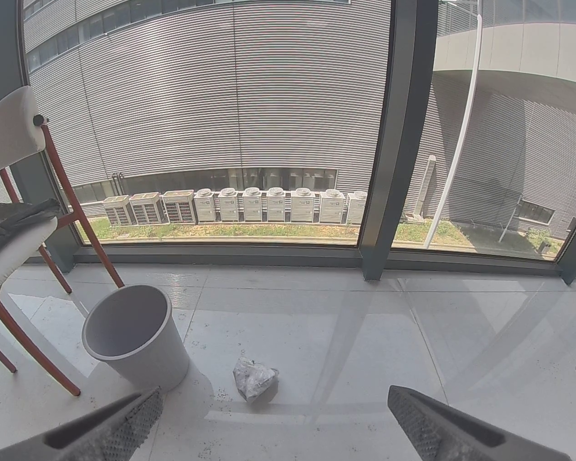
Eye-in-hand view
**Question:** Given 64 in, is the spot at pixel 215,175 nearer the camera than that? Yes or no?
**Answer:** yes

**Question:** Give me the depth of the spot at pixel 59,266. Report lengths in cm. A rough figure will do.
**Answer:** Close to 90 cm.

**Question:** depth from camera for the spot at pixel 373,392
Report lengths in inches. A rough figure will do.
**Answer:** Maybe 21 in.

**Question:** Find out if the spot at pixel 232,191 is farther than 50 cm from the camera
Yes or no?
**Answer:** yes

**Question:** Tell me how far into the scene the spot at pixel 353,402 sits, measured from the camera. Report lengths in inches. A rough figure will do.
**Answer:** 20 in, roughly.

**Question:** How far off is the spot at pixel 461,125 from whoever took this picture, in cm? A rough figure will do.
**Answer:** I'd estimate 77 cm.

